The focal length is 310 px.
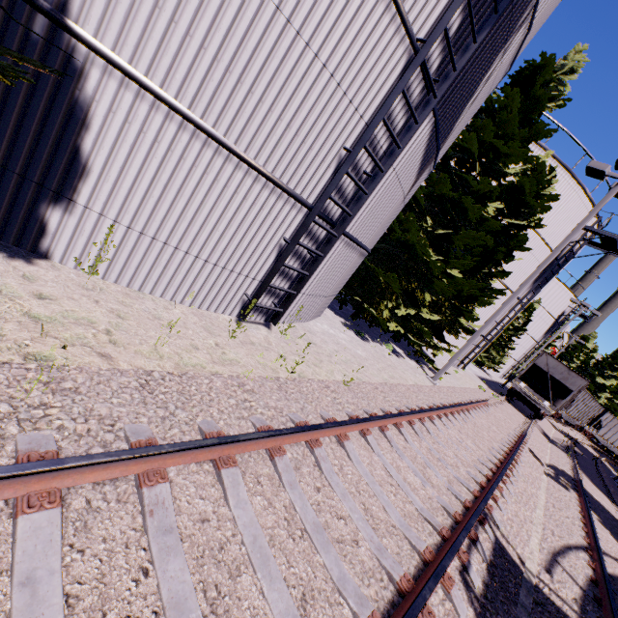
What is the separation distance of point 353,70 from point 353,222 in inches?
118

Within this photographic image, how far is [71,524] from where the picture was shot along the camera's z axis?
2.13m

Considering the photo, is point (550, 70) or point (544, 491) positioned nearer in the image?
point (544, 491)

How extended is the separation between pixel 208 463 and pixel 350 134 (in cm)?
554

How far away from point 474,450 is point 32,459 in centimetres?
976

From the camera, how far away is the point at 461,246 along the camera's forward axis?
482 inches

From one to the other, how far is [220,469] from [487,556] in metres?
4.67

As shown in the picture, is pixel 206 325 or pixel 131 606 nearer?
pixel 131 606

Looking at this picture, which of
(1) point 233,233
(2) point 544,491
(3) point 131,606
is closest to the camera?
(3) point 131,606

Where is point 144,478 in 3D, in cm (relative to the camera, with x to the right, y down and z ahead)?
(-137, 141, 256)

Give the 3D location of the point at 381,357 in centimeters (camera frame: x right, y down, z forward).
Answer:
(271, 181, 1147)

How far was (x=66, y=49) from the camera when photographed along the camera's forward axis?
3512 millimetres

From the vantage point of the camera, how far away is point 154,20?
11.9 feet

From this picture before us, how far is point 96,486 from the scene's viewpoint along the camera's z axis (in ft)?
7.89

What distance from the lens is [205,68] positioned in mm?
3994

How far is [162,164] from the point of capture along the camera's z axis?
14.4 ft

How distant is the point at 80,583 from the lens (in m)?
1.93

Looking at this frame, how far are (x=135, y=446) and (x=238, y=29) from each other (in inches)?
195

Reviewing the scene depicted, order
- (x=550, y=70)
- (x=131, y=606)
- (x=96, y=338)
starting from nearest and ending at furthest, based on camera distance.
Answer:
1. (x=131, y=606)
2. (x=96, y=338)
3. (x=550, y=70)

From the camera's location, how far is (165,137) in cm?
423

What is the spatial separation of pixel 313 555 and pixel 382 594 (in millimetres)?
870

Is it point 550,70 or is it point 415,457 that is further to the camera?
point 550,70

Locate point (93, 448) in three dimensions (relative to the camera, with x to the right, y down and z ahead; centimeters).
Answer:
(-182, 117, 260)
